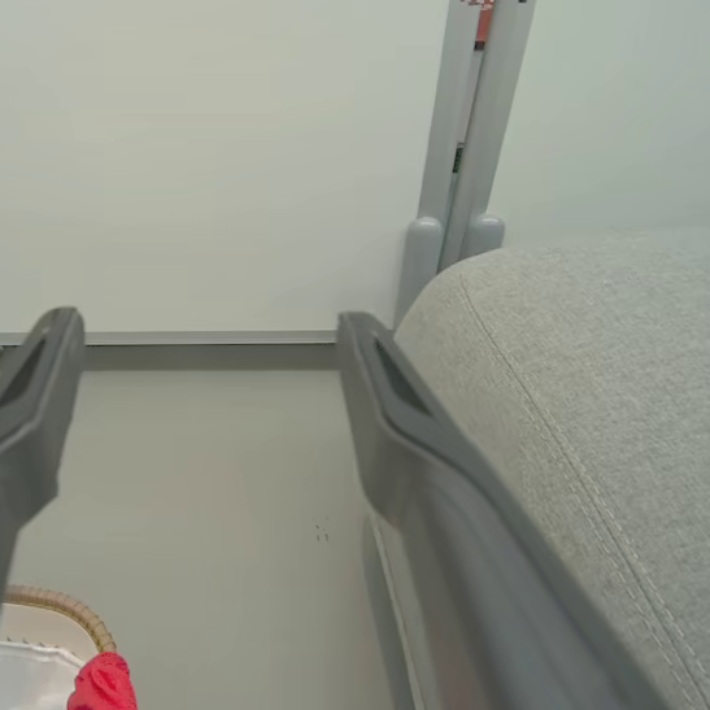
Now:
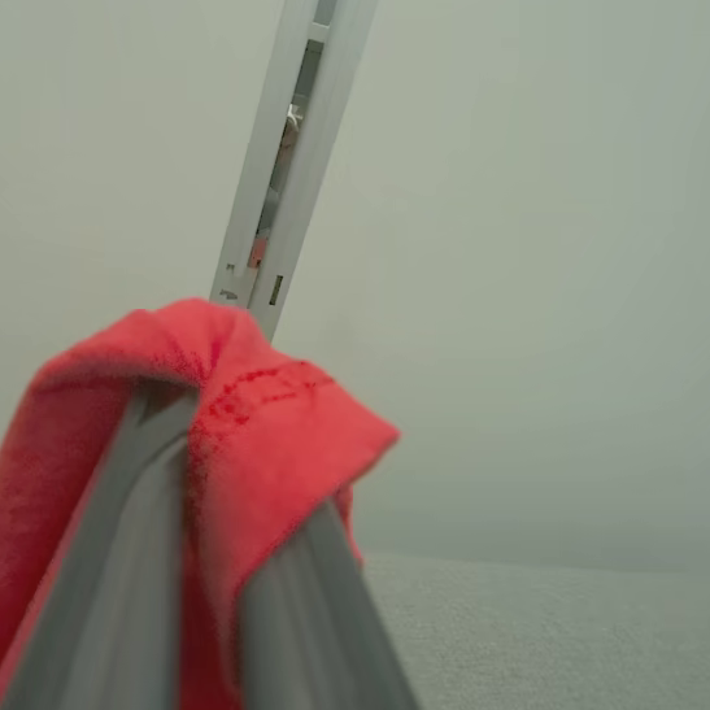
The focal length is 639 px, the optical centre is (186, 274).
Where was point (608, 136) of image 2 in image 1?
out of view
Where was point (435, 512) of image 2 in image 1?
out of view
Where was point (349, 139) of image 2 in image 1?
out of view
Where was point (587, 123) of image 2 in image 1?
out of view
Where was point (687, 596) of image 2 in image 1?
out of view
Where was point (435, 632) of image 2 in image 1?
out of view
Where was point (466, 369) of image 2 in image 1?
out of view
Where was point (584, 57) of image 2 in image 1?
out of view
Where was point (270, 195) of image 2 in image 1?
out of view
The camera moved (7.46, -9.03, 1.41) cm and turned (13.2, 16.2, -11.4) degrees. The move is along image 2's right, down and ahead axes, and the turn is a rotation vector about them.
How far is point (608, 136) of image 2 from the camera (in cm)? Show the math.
Match in image 1: out of view, so can't triangulate
Depth ≈ 69.2 cm
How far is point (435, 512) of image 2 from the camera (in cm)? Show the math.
Match in image 1: out of view, so can't triangulate
Depth ≈ 82.0 cm
